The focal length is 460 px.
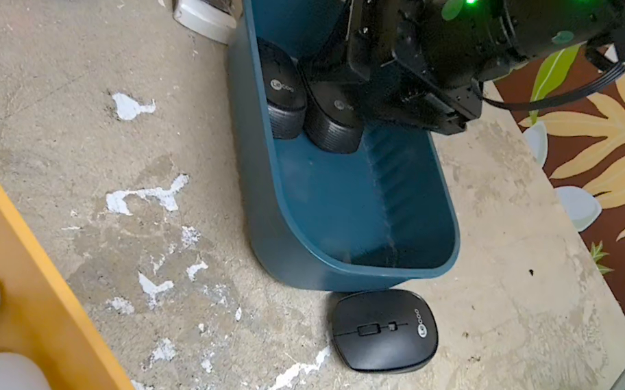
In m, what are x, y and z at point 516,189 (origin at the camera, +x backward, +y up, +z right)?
(-0.588, 0.003, 0.255)

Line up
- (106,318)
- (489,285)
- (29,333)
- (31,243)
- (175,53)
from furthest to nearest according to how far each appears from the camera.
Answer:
(489,285)
(175,53)
(106,318)
(29,333)
(31,243)

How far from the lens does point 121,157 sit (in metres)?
0.306

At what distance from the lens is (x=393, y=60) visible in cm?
30.5

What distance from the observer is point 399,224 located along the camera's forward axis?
15.89 inches

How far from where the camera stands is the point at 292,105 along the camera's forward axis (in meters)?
0.375

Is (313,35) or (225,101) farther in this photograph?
(313,35)

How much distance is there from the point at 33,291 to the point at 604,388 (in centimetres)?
56.4

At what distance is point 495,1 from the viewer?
0.905 feet

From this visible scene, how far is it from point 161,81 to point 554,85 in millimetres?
593

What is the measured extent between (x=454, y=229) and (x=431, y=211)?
0.104 feet

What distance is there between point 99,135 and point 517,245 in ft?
1.472

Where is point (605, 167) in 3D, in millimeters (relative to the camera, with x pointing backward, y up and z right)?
(-671, 33, 415)

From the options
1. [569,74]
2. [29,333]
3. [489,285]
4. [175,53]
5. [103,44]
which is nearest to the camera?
[29,333]

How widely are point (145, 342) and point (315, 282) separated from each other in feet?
0.380

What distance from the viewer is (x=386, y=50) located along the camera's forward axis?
30.8 cm

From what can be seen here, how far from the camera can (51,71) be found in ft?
1.010

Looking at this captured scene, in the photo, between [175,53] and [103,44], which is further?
[175,53]

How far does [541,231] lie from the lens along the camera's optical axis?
579 mm

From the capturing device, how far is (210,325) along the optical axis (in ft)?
0.934

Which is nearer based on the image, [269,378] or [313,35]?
[269,378]

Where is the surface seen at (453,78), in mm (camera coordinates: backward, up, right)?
(-313, 70, 91)

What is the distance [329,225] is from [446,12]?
167 millimetres
